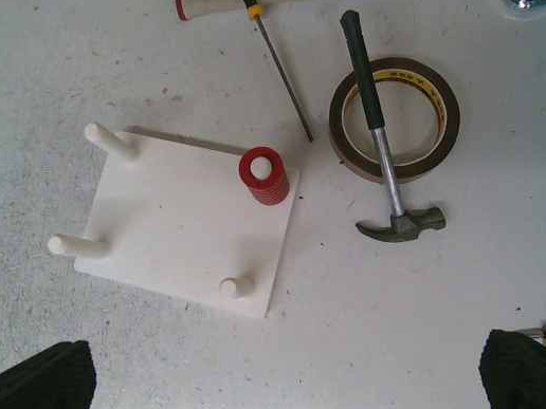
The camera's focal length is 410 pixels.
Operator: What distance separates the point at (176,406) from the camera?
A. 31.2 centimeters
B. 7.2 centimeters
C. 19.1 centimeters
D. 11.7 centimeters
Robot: A
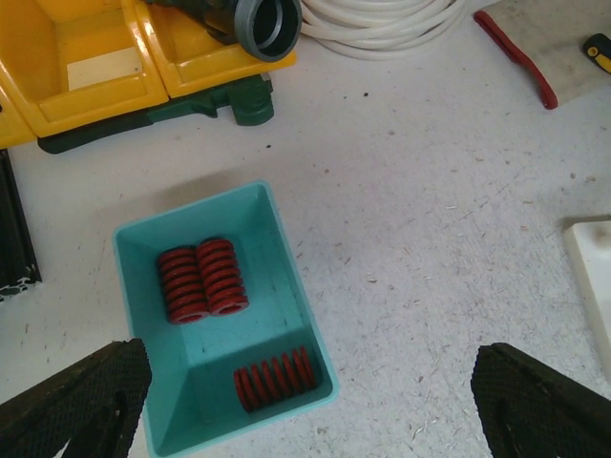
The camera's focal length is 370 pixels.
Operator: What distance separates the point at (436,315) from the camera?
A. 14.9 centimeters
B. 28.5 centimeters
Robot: B
